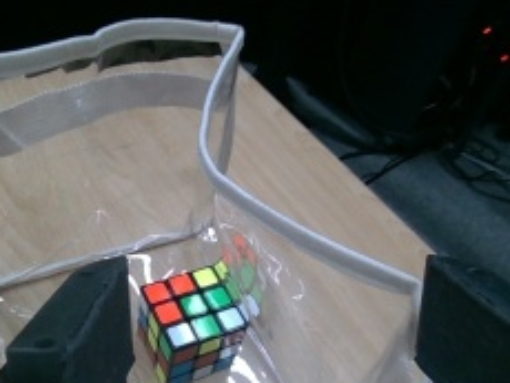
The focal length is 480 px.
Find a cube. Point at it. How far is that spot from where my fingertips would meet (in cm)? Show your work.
Where the fingertips would meet: at (272, 291), depth ≈ 11.2 cm
Cube: at (191, 319), depth ≈ 31.5 cm
Ahead = object depth - fingertip depth = 31.5 - 11.2 = 20.3 cm
Right of the fingertips ≈ -3.6 cm
Down from the fingertips ≈ 3.3 cm
Total distance = sqrt(ahead^2 + right^2 + down^2) = sqrt(20.3^2 + (-3.6)^2 + 3.3^2) = 20.9 cm
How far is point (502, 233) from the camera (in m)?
1.604
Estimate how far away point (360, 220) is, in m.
0.505
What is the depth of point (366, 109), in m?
1.711
